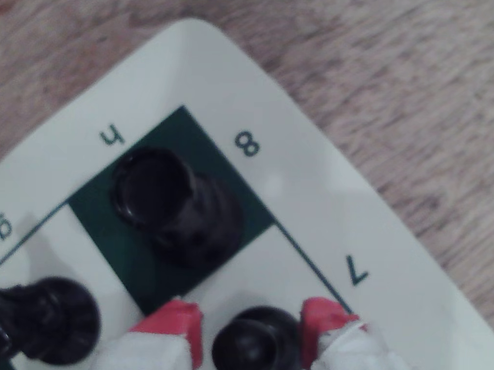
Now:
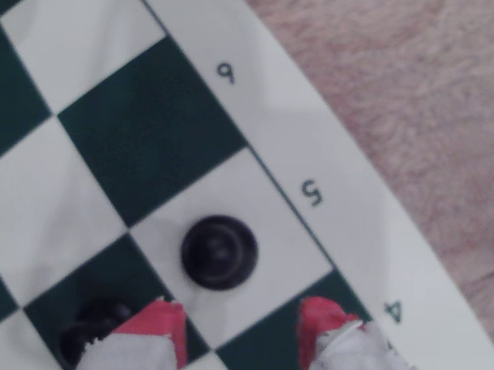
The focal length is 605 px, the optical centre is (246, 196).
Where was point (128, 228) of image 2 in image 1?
out of view
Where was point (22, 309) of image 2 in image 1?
out of view
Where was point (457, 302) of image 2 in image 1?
out of view
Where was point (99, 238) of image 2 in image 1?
out of view
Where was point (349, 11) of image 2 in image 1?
out of view
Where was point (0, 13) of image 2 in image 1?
[148, 316]
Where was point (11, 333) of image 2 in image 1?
out of view
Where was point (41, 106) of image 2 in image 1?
out of view
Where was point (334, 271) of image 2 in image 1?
out of view
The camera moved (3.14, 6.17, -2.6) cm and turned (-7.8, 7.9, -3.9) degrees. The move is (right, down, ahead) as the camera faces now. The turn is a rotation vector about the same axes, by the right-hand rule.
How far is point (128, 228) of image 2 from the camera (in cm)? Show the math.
Same point in image 1: out of view, so can't triangulate
Depth by eye ≈ 15.1 cm
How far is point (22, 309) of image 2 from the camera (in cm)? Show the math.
Same point in image 1: out of view, so can't triangulate
Depth by eye ≈ 15.0 cm
